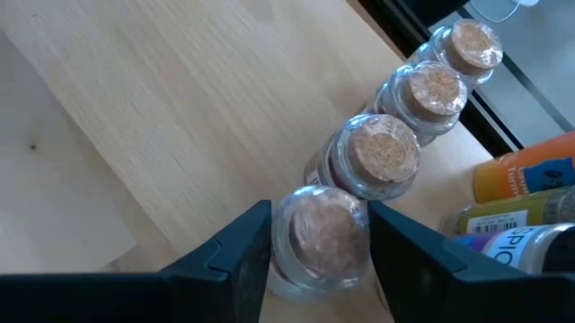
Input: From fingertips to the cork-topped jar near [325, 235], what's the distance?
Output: The separation between the fingertips and the cork-topped jar near [325, 235] measures 17 mm.
